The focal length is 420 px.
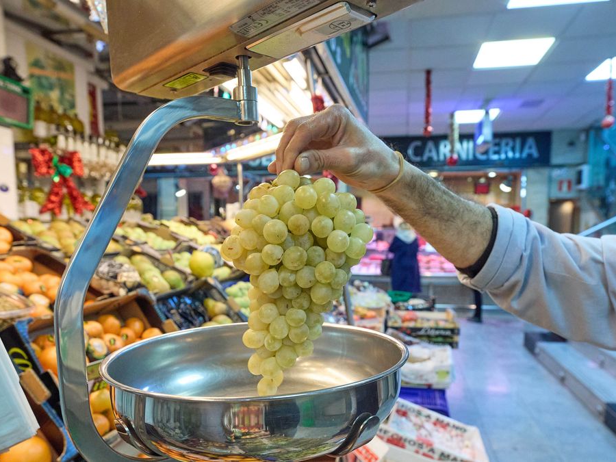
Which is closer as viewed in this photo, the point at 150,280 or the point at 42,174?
the point at 150,280

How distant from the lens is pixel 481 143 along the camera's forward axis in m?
6.72

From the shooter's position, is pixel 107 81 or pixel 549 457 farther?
pixel 107 81

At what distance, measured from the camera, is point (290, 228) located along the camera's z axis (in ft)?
2.00

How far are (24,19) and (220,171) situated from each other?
213 centimetres

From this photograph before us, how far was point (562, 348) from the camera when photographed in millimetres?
4989

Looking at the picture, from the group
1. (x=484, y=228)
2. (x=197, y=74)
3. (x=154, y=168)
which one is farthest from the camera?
(x=154, y=168)

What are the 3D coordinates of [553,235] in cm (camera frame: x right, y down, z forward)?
(79, 1, 133)

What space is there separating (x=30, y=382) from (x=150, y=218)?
8.87 ft

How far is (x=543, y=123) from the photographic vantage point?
27.8ft

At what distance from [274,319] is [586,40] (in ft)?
18.4

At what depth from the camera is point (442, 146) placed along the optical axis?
9.48 metres

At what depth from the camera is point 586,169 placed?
29.1ft

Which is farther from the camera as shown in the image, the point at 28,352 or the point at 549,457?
the point at 549,457

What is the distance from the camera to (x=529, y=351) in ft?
17.7

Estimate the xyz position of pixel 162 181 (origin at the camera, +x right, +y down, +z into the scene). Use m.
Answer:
(-3.10, -1.05, 9.03)

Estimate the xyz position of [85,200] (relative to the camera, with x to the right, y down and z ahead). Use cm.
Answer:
(-220, -30, 421)

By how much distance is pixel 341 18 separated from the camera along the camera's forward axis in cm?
47

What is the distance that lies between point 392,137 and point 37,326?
9039 millimetres

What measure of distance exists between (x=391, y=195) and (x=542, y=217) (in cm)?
978

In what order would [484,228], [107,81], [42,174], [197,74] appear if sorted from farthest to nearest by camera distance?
[107,81] → [42,174] → [484,228] → [197,74]

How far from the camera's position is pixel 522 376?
459 cm

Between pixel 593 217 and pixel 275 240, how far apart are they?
391 inches
